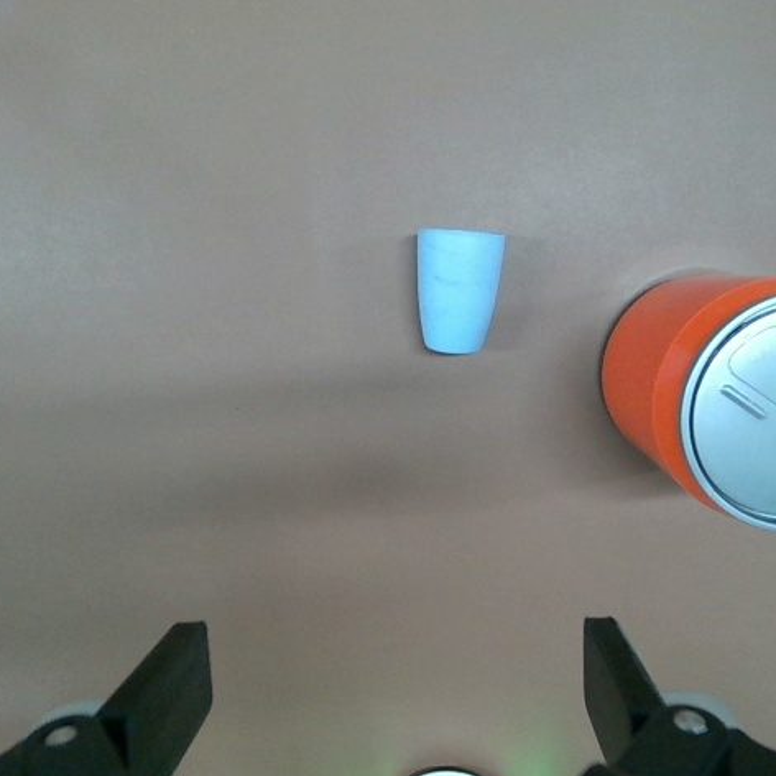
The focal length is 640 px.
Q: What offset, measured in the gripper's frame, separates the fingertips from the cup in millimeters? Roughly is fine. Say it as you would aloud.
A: Thirty-three millimetres to the right; one hundred two millimetres up; three hundred ninety-seven millimetres forward
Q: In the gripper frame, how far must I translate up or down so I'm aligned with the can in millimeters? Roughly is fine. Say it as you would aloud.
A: Thirty-five millimetres up
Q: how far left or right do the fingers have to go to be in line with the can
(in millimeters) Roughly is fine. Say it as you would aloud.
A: One hundred sixty-eight millimetres to the right
